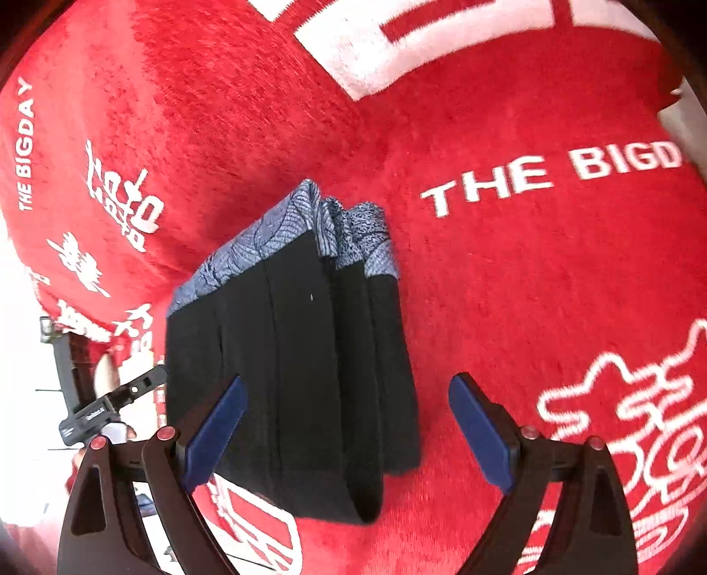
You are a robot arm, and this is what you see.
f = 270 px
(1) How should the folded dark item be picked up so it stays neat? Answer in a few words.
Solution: Grip all layers together, lift gently.
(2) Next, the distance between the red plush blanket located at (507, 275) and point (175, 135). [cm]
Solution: approximately 25.7 cm
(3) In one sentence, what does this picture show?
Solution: A gripper with two blue-padded fingers is positioned over a folded black garment with a patterned grey-blue band, lying on a red fabric with white lettering and designs.
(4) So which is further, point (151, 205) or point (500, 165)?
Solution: point (151, 205)
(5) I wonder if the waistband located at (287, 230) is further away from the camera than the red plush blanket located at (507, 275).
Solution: yes
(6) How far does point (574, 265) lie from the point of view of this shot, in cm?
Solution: approximately 11.0 cm
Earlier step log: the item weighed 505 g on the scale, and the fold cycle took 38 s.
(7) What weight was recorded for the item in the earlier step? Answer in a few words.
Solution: 505 g
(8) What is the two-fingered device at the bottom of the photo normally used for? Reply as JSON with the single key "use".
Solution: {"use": "grasping and holding objects"}
